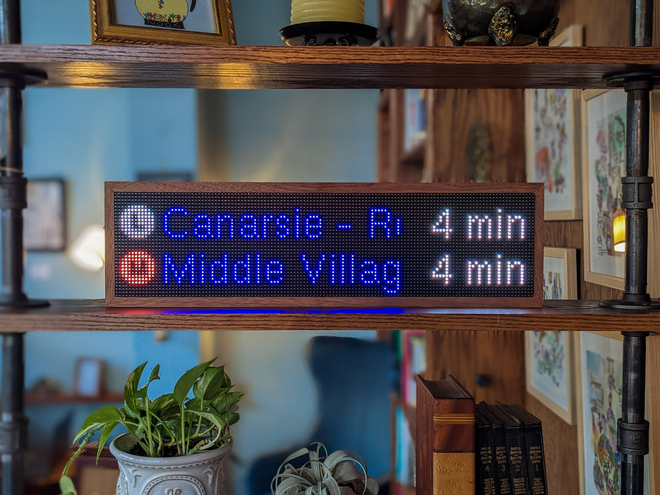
The real-world distance between the led matrix display sign at [324, 245] and the black metal pipe support at [637, 192] is approximately 287 mm.
The wooden frame around led sign at [323, 189] is at a depth of 816 mm.
The segment joining the wooden frame around led sign at [323, 189] and point [462, 24] has a length of 203 mm.
Seen from the camera, the led matrix display sign at [324, 245] lies at a depth of 819 mm.
The direct distance between point [496, 59] and point [148, 273] works out to 371 mm.
The camera is separated from the black metal pipe support at [637, 192] by 802 mm.
The estimated depth of point [462, 24] from the camera is 830 mm.
The distance from the camera to point [367, 129] comes out to 1092 mm.
